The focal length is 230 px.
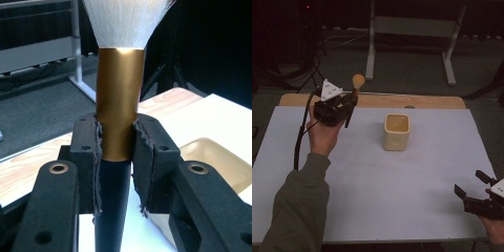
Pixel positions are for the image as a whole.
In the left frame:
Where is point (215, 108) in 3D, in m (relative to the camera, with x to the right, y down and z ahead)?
(0.200, -0.039, 0.548)

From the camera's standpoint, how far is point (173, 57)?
4.935 feet

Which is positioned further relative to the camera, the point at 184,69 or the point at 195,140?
the point at 184,69

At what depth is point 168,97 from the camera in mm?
616

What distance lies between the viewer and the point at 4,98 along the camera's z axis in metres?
1.664

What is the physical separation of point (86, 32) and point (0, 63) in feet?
3.365

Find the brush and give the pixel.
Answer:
(118, 121)

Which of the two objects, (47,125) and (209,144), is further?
(47,125)

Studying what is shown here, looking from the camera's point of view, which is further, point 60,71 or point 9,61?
point 60,71

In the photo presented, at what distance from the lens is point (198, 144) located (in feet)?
0.942

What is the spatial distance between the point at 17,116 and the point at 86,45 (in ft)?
3.783

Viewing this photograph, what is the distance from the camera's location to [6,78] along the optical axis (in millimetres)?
1906

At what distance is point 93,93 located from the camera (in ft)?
5.609

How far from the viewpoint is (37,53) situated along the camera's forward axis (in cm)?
157.0

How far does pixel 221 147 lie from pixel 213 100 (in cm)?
32.5

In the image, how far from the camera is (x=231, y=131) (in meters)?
0.484

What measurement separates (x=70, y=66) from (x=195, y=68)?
1.187 metres

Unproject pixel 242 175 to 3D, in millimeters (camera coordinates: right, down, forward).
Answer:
(125, 54, 267)
